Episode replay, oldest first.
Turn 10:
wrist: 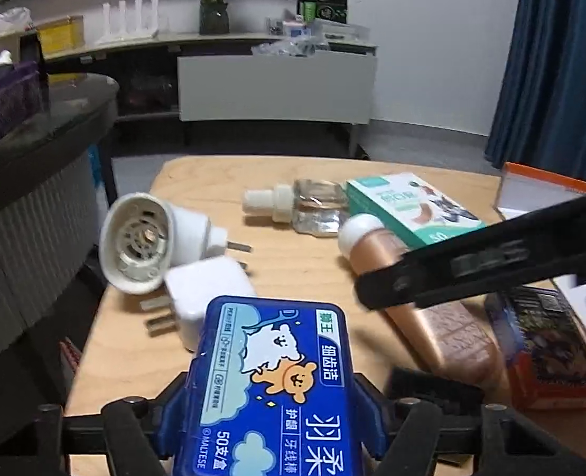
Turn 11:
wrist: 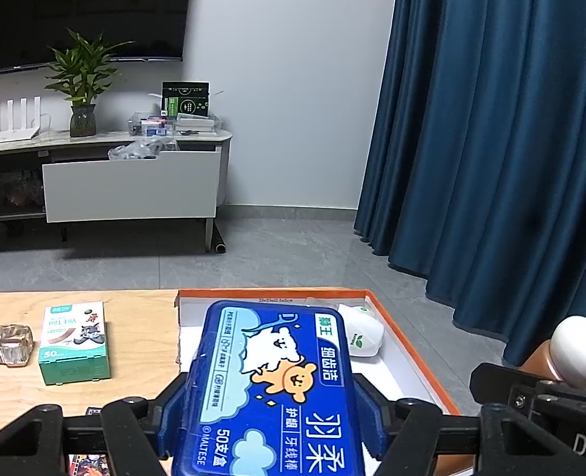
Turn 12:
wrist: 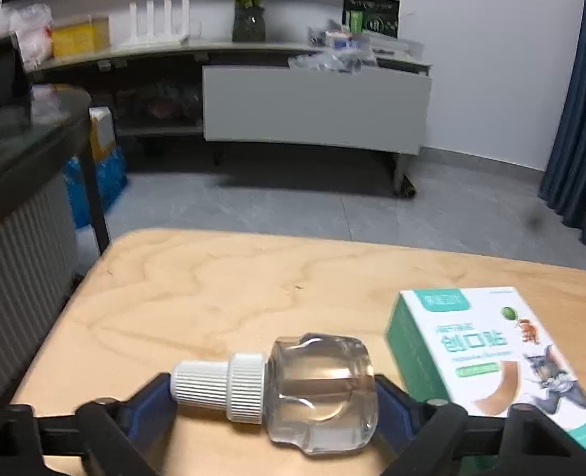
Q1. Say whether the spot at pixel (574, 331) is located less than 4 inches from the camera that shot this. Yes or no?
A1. No.

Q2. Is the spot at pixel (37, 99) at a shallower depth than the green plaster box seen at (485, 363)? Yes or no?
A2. No.

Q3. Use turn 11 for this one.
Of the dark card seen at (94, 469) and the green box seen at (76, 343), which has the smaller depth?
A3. The dark card is closer.

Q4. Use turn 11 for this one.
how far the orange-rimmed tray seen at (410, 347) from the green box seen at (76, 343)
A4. ~13.1 inches

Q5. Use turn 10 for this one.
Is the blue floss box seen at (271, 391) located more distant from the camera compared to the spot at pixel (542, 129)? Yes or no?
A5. No.

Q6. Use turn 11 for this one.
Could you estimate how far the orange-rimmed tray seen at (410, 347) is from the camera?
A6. The orange-rimmed tray seen at (410, 347) sits about 15.0 inches away.

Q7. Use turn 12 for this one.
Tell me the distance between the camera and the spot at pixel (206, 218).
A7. 40.6 inches, roughly.

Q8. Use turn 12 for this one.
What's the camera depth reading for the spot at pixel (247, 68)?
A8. The depth is 37.2 inches.

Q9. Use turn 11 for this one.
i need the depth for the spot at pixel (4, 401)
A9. The camera is 10.8 inches from the spot at pixel (4, 401).

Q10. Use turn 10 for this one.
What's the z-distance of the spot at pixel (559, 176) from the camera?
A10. Roughly 13.3 inches.

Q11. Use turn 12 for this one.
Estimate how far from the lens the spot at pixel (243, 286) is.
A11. 8.7 inches.

